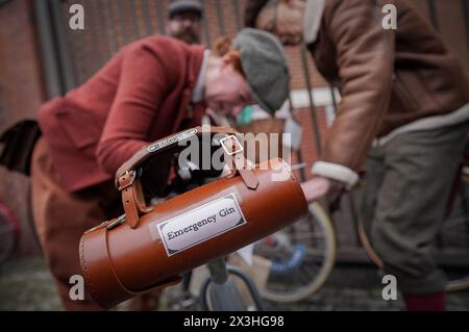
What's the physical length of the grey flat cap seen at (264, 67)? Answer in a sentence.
The maximum extent of the grey flat cap seen at (264, 67) is roughly 0.8 feet.
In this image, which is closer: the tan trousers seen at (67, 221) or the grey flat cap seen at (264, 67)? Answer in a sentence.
Of the grey flat cap seen at (264, 67) and the tan trousers seen at (67, 221), the one nearer the lens is the grey flat cap.
